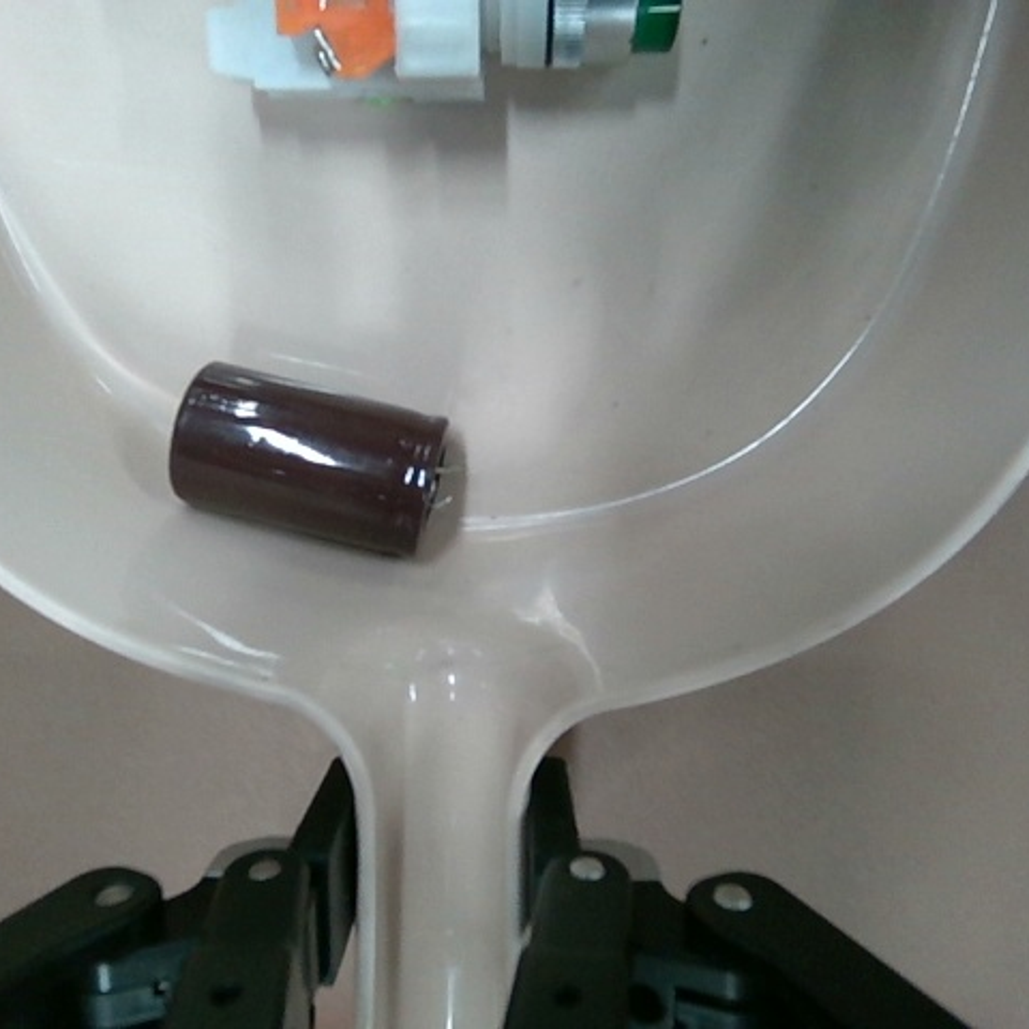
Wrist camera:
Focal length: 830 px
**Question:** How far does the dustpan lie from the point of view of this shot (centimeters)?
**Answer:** 18.0

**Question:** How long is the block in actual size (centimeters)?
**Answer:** 5.5

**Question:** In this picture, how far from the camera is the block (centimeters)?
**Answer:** 17.1

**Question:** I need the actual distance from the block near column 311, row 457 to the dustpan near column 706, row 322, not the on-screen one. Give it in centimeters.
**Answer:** 8.9

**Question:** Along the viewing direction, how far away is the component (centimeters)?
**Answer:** 15.4

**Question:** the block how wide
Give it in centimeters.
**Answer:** 3.0

